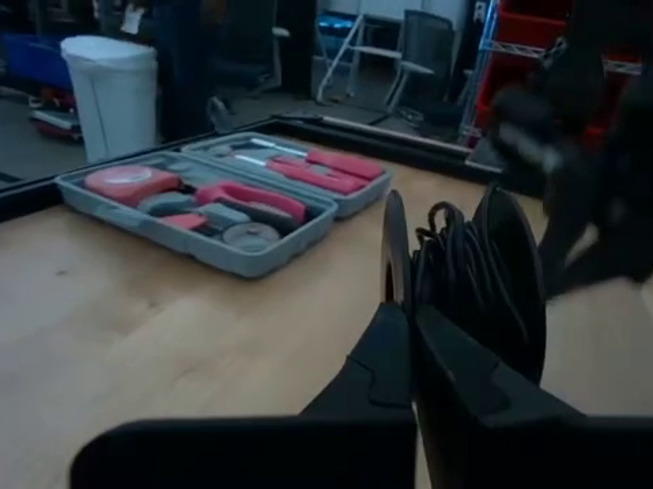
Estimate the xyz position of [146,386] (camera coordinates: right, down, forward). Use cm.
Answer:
(-8.6, 6.9, 22.0)

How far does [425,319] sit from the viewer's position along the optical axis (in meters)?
0.092

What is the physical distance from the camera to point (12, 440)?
19.0 centimetres

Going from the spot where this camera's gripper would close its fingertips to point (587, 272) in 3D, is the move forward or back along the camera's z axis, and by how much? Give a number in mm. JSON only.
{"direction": "forward", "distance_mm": 101}

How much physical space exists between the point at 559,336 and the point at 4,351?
0.321m

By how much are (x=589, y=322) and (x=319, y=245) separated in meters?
0.214

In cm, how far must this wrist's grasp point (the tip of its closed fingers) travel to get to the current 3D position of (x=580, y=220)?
15.1

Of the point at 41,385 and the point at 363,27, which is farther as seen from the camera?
the point at 363,27

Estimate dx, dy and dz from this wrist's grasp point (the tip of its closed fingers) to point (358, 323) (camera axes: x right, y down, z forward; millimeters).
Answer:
(-1, 30, 171)

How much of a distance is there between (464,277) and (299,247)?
220mm

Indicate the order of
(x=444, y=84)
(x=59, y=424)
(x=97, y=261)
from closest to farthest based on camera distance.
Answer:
(x=59, y=424) → (x=97, y=261) → (x=444, y=84)

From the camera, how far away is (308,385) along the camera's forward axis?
0.229 m

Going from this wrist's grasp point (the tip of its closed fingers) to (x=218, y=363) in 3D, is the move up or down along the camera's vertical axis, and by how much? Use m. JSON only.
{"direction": "down", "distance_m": 0.043}

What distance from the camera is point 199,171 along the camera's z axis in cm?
43.1

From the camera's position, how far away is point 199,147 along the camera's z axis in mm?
484

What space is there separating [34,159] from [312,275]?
2726 millimetres

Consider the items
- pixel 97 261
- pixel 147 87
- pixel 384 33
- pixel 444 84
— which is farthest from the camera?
pixel 384 33

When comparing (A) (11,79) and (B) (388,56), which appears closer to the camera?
(A) (11,79)

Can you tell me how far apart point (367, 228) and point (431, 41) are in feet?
10.543

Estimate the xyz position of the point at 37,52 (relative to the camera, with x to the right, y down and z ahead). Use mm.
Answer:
(-1654, -1108, 2704)

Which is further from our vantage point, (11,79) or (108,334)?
(11,79)

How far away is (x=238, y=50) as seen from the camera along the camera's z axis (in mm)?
3009

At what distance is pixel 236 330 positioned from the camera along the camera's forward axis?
0.262 meters

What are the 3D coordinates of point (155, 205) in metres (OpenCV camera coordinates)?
(-0.132, -0.030, 0.357)

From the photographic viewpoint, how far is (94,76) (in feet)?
7.536

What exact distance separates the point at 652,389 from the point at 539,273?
0.204m

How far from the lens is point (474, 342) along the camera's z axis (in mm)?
80
